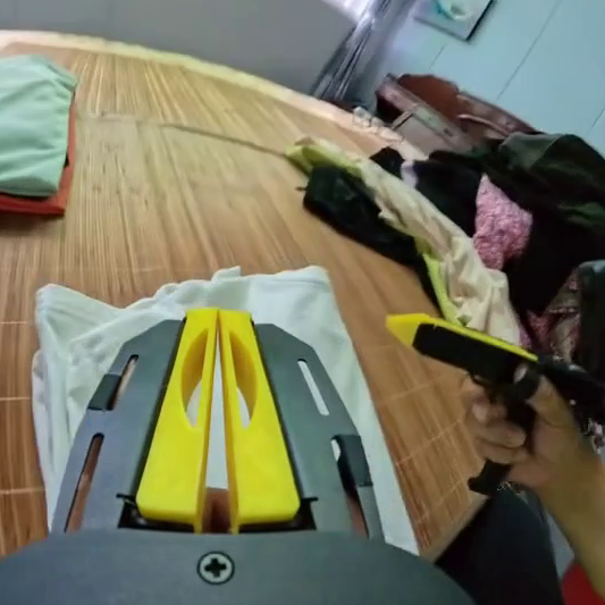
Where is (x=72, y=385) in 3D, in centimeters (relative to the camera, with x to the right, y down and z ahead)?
(-14.3, 5.3, 16.2)

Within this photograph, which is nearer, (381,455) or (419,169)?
(381,455)

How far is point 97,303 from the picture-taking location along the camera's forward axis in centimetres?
21.3

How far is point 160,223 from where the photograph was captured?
33.8cm

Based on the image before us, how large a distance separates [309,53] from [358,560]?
8.202ft

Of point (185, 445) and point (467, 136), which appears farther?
point (467, 136)

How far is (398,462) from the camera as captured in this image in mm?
314

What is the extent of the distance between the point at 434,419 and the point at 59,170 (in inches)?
21.01

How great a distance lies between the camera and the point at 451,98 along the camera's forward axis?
171.0 cm

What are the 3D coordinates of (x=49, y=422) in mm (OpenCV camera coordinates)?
(-149, 74, 143)

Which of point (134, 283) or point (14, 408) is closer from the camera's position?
point (14, 408)

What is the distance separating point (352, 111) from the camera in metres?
1.929

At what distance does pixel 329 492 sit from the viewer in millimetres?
65

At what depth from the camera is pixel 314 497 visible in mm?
64

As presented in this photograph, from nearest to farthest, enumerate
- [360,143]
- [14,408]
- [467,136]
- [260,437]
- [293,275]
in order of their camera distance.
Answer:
[260,437] < [14,408] < [293,275] < [360,143] < [467,136]

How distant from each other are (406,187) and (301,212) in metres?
0.323

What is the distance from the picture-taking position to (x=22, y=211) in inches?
9.32

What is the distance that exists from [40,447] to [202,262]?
0.245m

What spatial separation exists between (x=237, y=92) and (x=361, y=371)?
0.986 meters

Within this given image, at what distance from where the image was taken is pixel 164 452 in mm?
64

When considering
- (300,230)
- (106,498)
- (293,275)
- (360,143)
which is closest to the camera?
(106,498)

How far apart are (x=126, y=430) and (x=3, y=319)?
0.216m

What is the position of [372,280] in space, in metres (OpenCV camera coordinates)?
(0.115, -0.035, 0.526)
